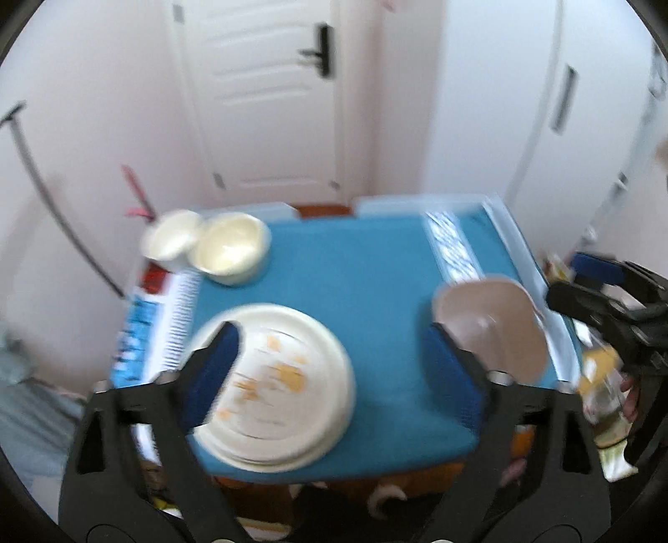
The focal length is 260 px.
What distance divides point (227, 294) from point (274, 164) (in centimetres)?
107.2

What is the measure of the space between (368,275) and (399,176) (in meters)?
0.548

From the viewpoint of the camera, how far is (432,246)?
1.274 ft

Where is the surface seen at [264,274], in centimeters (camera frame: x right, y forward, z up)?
(-10.3, 35.6, -1.8)

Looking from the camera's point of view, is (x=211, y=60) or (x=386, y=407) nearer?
(x=386, y=407)

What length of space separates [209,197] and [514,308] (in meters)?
1.442

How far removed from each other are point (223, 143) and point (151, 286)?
40.31 inches

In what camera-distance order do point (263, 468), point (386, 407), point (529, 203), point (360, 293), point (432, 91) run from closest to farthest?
point (263, 468), point (386, 407), point (360, 293), point (432, 91), point (529, 203)

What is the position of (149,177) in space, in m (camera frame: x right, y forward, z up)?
(-0.697, 0.732, 0.312)

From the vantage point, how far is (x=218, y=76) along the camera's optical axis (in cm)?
83.0

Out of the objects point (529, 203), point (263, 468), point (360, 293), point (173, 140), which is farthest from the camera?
point (173, 140)

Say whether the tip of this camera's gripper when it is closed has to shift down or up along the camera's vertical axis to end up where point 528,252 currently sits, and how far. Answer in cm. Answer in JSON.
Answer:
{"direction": "up", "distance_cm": 4.9}

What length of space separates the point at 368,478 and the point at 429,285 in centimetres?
25.9

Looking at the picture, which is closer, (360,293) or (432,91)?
(360,293)

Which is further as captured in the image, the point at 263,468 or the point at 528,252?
the point at 528,252

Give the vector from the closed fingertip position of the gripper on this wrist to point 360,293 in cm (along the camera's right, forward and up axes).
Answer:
(3.2, 20.2, -0.6)

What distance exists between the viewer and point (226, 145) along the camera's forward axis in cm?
111.7

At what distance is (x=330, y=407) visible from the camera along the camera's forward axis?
0.217m

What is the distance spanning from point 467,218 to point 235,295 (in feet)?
1.363

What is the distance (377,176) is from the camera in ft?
3.578

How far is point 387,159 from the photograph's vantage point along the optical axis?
89.6 cm

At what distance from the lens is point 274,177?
130.1cm

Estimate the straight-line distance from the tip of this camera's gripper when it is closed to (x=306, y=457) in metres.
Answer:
0.161

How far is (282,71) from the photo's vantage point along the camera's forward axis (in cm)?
86.7

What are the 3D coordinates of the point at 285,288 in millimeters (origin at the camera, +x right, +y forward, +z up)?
(-68, 338, -37)

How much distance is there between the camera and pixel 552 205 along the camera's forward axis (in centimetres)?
64.9

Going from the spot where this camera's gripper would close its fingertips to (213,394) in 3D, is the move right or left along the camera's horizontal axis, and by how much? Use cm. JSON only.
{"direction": "left", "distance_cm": 4.0}
